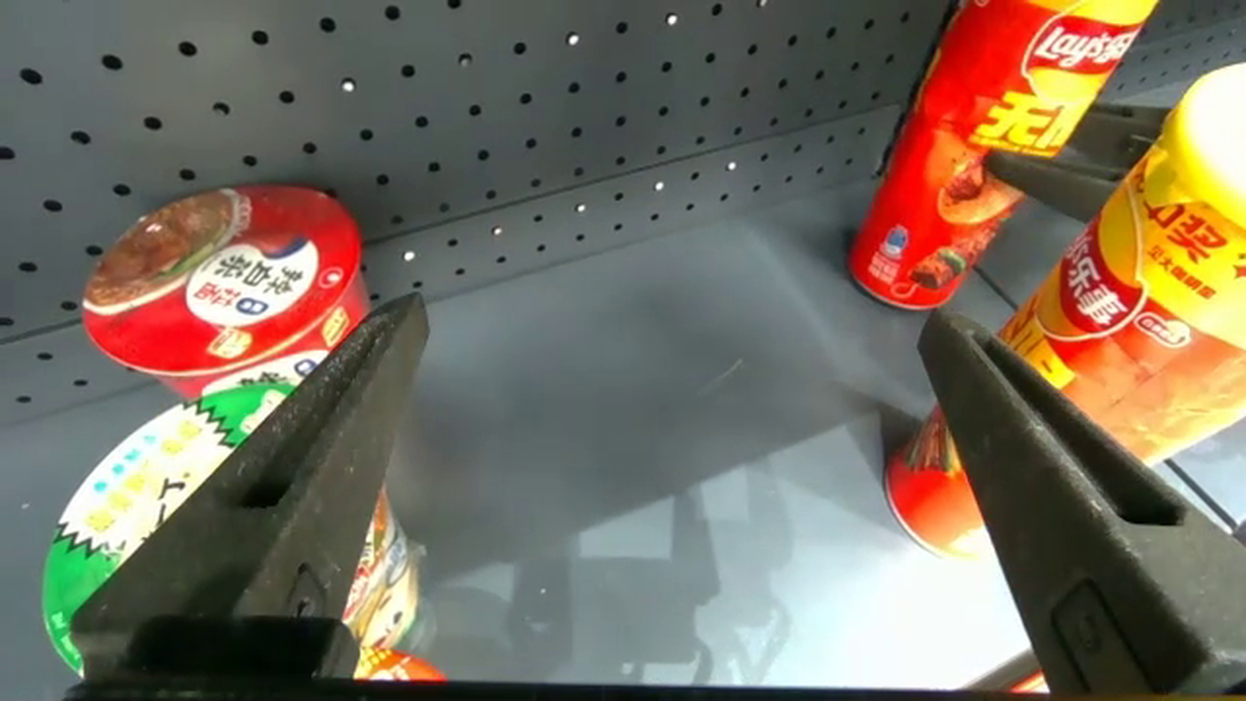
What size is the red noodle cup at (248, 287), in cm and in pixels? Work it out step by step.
Physical size: about 10.1 cm
Opposite edges: (84, 310), (358, 272)
Apparent size = sqrt((358 - 84)^2 + (310 - 272)^2) = 277 px
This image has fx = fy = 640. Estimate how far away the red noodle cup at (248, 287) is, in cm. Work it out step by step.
Distance from the camera = focal length * physical size / apparent size = 640 * 10.1 / 277 = 23.3 cm
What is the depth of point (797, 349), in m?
0.367
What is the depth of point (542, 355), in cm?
35.7
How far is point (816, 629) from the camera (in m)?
0.283
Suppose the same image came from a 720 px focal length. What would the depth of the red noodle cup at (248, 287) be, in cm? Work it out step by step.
Distance from the camera = focal length * physical size / apparent size = 720 * 10.1 / 277 = 26.3 cm
